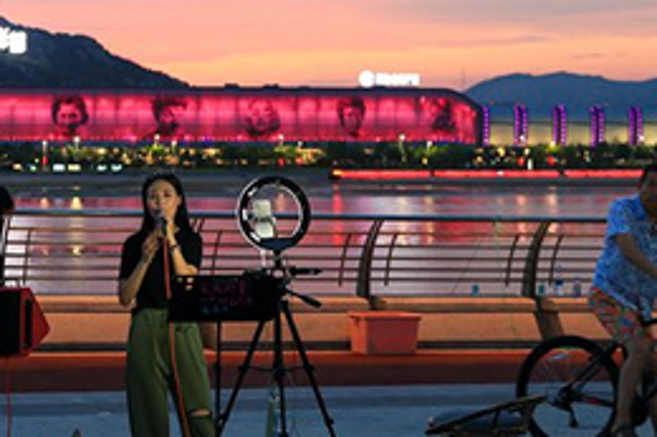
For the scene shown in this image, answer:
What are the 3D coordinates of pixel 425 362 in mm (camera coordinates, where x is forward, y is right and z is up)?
(18156, 997, -1485)

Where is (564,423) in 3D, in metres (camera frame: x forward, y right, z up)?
(12.06, 1.60, -1.39)

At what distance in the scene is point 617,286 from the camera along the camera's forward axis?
39.3 ft

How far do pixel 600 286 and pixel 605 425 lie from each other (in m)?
0.94

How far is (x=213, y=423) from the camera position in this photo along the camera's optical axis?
8693 millimetres

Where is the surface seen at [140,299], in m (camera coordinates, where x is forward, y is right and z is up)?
(8.66, -0.94, -0.40)

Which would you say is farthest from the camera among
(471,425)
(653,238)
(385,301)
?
(385,301)

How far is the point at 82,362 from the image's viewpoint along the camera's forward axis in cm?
1739

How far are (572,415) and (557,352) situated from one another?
440mm

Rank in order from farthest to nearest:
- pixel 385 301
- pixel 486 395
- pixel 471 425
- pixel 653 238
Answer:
pixel 385 301 > pixel 486 395 > pixel 653 238 > pixel 471 425

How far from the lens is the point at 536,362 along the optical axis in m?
12.2

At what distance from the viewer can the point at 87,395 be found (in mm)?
14962

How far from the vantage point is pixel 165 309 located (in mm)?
8617

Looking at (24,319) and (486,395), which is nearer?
(24,319)

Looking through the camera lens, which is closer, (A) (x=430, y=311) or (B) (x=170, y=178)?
(B) (x=170, y=178)

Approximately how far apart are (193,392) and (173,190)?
3.31 feet

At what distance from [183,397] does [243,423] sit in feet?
15.7

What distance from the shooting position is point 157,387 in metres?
8.67

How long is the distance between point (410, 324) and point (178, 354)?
1049 cm

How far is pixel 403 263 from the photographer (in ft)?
142

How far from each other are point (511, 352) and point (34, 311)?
1166 centimetres

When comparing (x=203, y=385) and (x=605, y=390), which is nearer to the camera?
(x=203, y=385)

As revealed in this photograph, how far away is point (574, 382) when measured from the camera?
1202 cm
